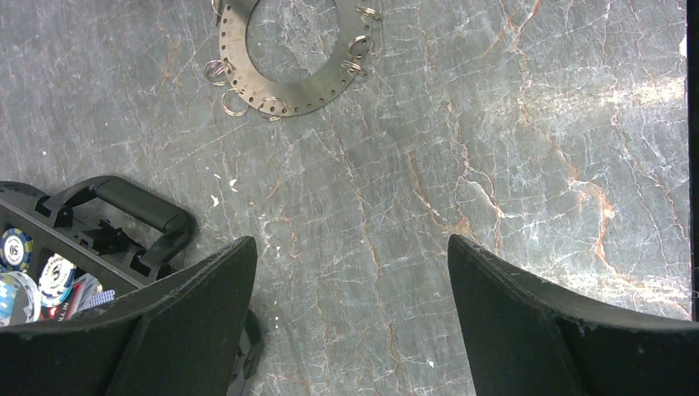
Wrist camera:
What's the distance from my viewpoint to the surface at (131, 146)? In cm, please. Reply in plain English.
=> In this image, the depth of the surface at (131, 146) is roughly 35.1 centimetres.
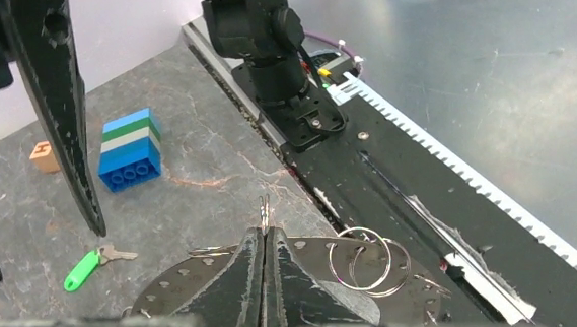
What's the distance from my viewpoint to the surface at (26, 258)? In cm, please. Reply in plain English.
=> In this image, the depth of the surface at (26, 258) is roughly 47.6 centimetres.
